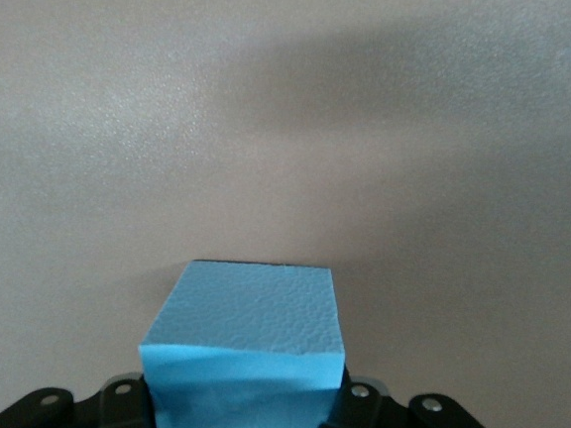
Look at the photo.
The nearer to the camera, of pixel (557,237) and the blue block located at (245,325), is the blue block located at (245,325).
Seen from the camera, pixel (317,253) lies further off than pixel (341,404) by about 1.9in.
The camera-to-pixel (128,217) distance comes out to 6.0in.
